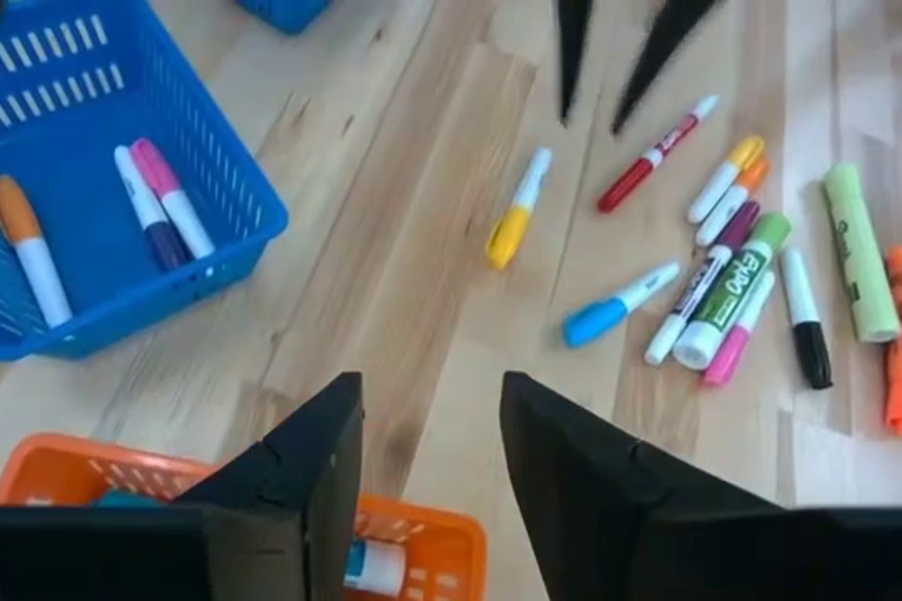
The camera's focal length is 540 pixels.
Operator: Could you tell me the side and height adjustment to line the gripper up with the marker at (374, 570) in cm?
Robot: 1.4 cm to the left; 10.2 cm down
Operator: fingertips to the orange tray at (50, 476) under 30 cm?
Robot: Yes
Operator: How far is it, along the gripper's heading, from the fingertips to the marker at (374, 570) in cm?
Robot: 5.5 cm
